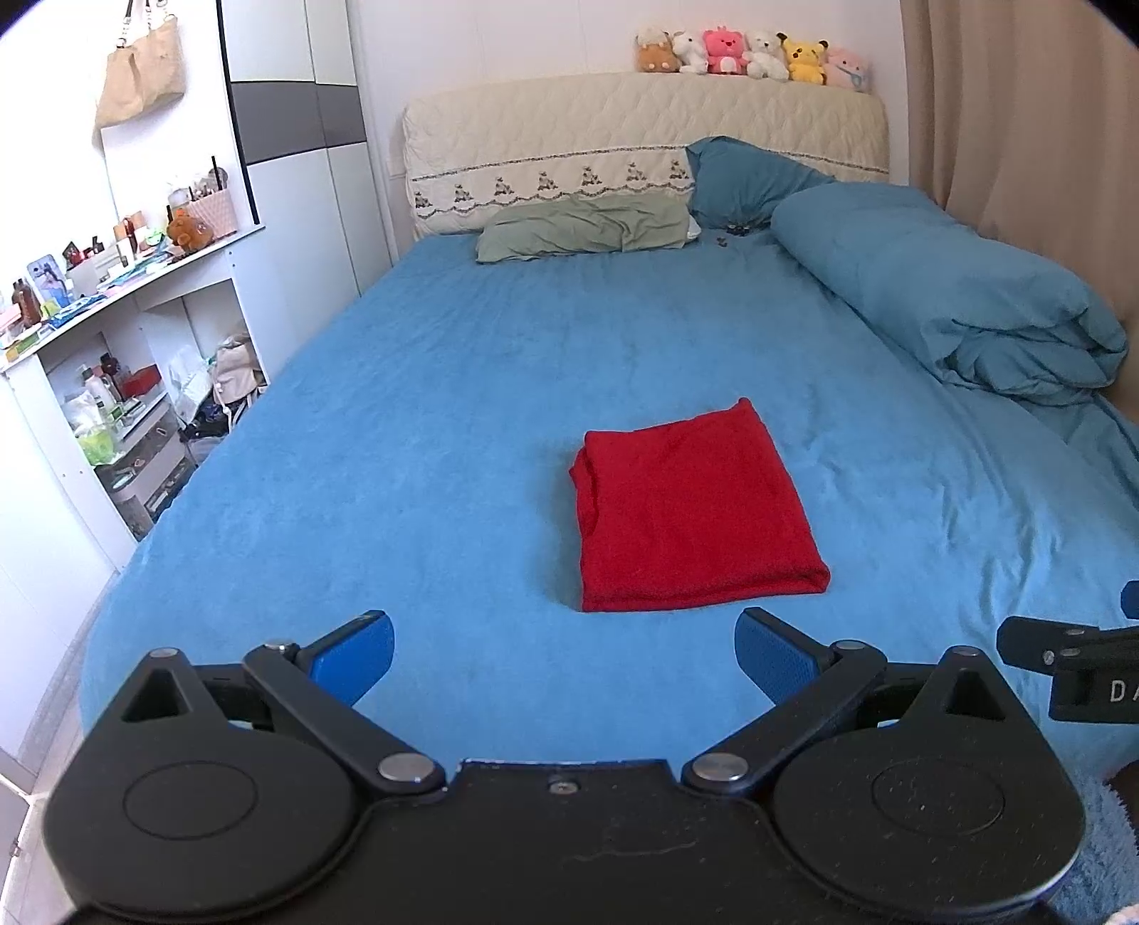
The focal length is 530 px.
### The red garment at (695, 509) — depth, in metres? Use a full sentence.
From the lens, the red garment at (695, 509) is about 0.526 metres away.

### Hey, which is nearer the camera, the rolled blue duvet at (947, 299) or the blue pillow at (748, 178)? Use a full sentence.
Between the rolled blue duvet at (947, 299) and the blue pillow at (748, 178), the lens is nearest to the rolled blue duvet.

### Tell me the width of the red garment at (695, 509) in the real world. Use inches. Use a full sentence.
From the image, the width of the red garment at (695, 509) is estimated at 9.2 inches.

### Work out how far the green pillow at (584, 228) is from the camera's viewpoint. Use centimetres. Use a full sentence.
The green pillow at (584, 228) appears at a camera distance of 137.0 centimetres.

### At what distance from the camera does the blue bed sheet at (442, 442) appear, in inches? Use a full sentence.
The z-distance from the camera to the blue bed sheet at (442, 442) is 26.9 inches.

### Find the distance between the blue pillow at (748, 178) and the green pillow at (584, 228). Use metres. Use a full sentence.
The direct distance between the blue pillow at (748, 178) and the green pillow at (584, 228) works out to 0.604 metres.

